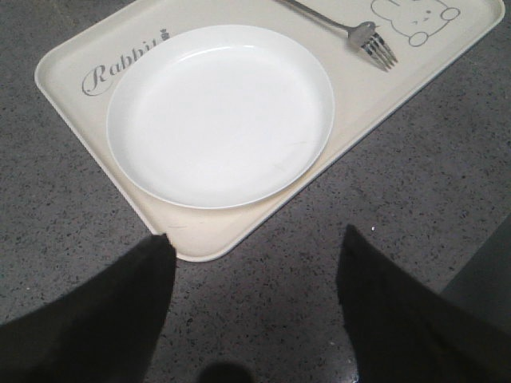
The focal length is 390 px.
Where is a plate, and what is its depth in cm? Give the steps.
Position in the image: (220, 116)
Opposite edges: (107, 117), (333, 117)
Size in the image = 333 - 107 = 226 px
Actual size ≈ 18.4 cm
Depth = focal length * actual size / size in the image = 390 * 18.4 / 226 = 31.8 cm
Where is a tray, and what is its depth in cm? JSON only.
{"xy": [78, 73], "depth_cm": 37.6}
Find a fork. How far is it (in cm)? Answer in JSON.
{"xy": [362, 36], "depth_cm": 35.4}
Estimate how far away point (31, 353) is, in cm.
6.3
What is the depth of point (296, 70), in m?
0.344
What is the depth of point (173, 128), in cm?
33.3
